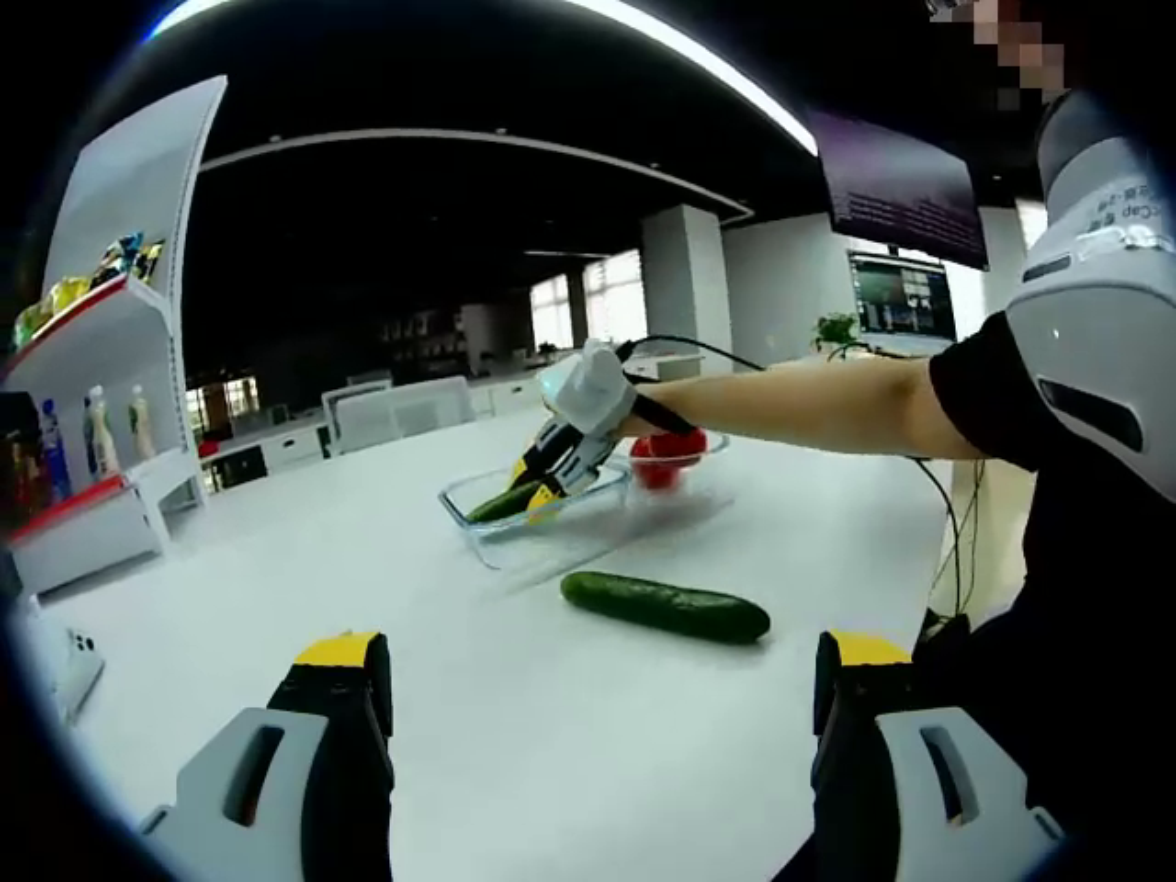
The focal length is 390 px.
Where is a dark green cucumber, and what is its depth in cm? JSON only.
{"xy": [504, 504], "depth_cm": 41.6}
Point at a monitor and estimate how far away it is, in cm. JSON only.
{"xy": [884, 203], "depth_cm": 56.9}
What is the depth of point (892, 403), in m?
0.252
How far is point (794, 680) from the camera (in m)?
0.185
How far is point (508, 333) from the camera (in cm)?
427.8
